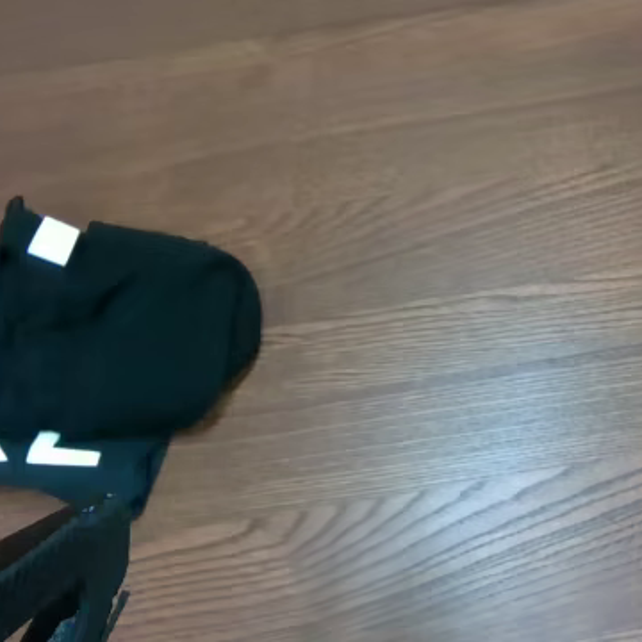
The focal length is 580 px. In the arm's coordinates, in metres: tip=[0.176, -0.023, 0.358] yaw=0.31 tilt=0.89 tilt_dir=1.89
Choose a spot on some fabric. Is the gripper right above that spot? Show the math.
Fabric: pixel (88, 350)
Spot straight below the gripper: (407, 574)
Error right in the picture ≈ -0.246 m
Error up in the picture ≈ 0.154 m
Picture right, in the arm's axes = (cos(yaw), sin(yaw)) = (cos(0.31), sin(0.31)) = (0.952, 0.305)
Picture up, in the arm's axes = (-sin(yaw), cos(yaw)) = (-0.305, 0.952)
Move = error right × picture right + error up × picture up = -0.246 × (0.952, 0.305) + 0.154 × (-0.305, 0.952) = (-0.281, 0.072) m
Target = tip + move = (0.176, -0.023) + (-0.281, 0.072) = (-0.105, 0.049) m
Length of the move = √((-0.281)² + 0.072²) = 0.290 m
Lined up (within 0.02 m)? 0.290 ≥ 0.02, so no
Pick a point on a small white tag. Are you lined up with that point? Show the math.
Small white tag: pixel (56, 234)
Spot straight below the gripper: (407, 574)
Error right in the picture ≈ -0.269 m
Error up in the picture ≈ 0.232 m
Picture right, in the arm's axes = (cos(yaw), sin(yaw)) = (cos(0.31), sin(0.31)) = (0.952, 0.305)
Picture up, in the arm's axes = (-sin(yaw), cos(yaw)) = (-0.305, 0.952)
Move = error right × picture right + error up × picture up = -0.269 × (0.952, 0.305) + 0.232 × (-0.305, 0.952) = (-0.327, 0.139) m
Target = tip + move = (0.176, -0.023) + (-0.327, 0.139) = (-0.151, 0.116) m
Length of the move = √((-0.327)² + 0.139²) = 0.355 m
Lined up (within 0.02 m)? 0.355 ≥ 0.02, so no
